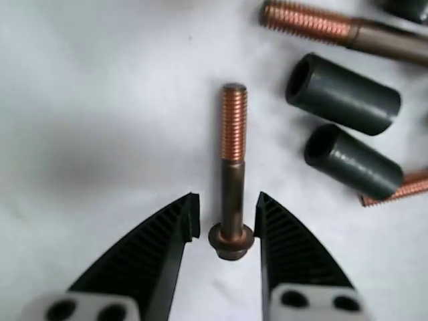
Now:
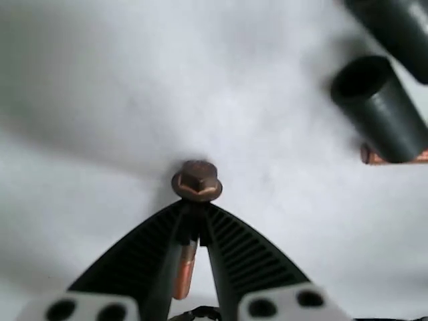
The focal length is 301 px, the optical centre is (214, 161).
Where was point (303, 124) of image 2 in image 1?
[298, 186]
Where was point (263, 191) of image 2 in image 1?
hidden
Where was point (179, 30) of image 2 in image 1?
[188, 141]
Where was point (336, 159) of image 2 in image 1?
[340, 209]
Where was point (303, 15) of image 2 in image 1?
[266, 113]
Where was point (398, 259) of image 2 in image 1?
out of view
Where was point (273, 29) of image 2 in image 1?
[249, 126]
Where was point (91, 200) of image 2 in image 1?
hidden
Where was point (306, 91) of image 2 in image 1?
[289, 160]
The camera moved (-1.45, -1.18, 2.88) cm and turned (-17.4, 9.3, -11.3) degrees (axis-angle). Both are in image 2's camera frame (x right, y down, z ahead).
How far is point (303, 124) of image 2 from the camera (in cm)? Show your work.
In image 1: (298, 186)
Lens distortion: small
Corrected for the turn = (298, 186) rotated by (17.4, -9.3, 11.3) degrees = (251, 106)
Parallax in x = 251 - 303 = -52 px
Pixels from centre = 251 - 214 = 37 px
Depth = (focal length * move right - pixels from centre * move ahead) / parallax = (301 * (-1.45) - 37 * 2.88) / (-52) = (-436.45 - 106.56) / (-52) = -543.01 / (-52) = 10.4 cm
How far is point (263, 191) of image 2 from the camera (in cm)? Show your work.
In image 1: hidden, so can't triangulate
Depth: about 12.8 cm
